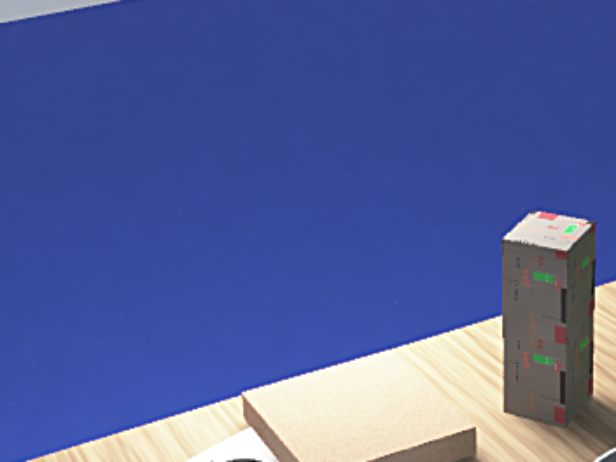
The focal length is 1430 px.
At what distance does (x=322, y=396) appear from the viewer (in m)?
1.440

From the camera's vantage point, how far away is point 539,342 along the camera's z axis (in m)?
1.394

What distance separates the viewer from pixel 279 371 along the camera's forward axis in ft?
9.735

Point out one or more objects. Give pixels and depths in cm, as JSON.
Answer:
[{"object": "box", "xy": [357, 426], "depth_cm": 138.6}]

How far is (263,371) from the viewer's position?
297.1 cm

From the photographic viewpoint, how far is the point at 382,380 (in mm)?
1461

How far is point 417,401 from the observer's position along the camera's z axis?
1.420 metres

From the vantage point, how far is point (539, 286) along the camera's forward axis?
53.87 inches
